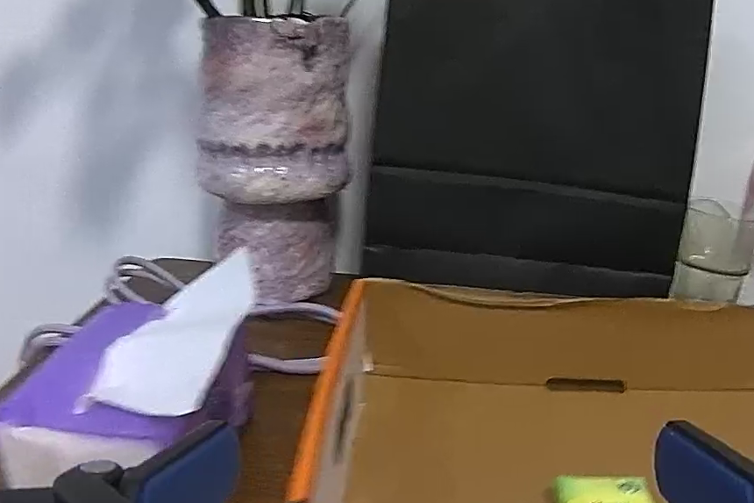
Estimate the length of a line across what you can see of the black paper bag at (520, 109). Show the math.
Real size ≈ 24.7 cm
Edges: (378, 92), (697, 131)
Size in pixels = √((697 − 378)² + (131 − 92)²) = 321 px
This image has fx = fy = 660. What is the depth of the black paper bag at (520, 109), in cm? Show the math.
Distance from the camera = focal length × real size ÷ size in pixels = 660 × 24.7 ÷ 321 = 50.8 cm
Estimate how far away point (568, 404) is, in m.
0.435
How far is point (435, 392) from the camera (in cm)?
43.6
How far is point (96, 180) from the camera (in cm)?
63.5
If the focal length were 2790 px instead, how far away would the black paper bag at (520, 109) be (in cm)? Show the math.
Distance from the camera = focal length × real size ÷ size in pixels = 2790 × 24.7 ÷ 321 = 214.7 cm
